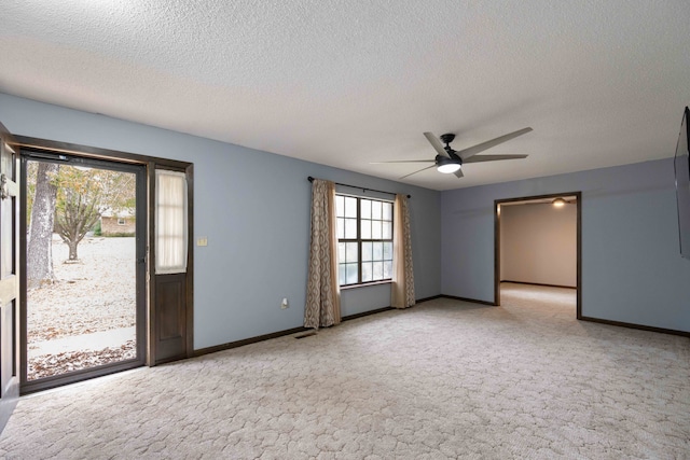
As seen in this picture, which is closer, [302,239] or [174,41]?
[174,41]

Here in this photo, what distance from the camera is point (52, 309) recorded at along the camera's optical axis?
3152 mm

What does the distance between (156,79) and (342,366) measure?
10.2 ft

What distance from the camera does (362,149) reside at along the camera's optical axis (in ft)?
13.8

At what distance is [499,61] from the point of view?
2.15m

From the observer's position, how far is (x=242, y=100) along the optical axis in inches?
110

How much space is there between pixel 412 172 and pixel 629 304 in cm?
387

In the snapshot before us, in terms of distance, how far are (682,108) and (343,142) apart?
3.23 metres

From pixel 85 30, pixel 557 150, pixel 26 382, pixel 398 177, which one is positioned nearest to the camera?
pixel 85 30

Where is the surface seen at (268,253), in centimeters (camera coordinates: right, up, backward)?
(-104, -32, -437)

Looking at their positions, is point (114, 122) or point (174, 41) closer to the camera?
point (174, 41)

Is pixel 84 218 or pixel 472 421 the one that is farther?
pixel 84 218

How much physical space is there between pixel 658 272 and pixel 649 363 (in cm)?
193

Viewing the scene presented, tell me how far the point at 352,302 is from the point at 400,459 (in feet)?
11.4

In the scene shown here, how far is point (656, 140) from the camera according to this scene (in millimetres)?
3814

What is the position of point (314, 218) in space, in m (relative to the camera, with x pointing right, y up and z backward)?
(-0.46, 0.18, -4.81)

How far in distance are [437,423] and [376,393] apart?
0.60m

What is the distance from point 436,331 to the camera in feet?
15.5

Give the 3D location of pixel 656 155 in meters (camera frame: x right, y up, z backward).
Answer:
(4.36, 1.04, -4.49)

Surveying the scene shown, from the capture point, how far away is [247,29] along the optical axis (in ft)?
6.06

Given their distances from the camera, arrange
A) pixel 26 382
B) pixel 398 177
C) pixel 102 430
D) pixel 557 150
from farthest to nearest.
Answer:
pixel 398 177
pixel 557 150
pixel 26 382
pixel 102 430

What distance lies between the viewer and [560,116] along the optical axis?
309cm

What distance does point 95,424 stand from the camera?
2.35 meters
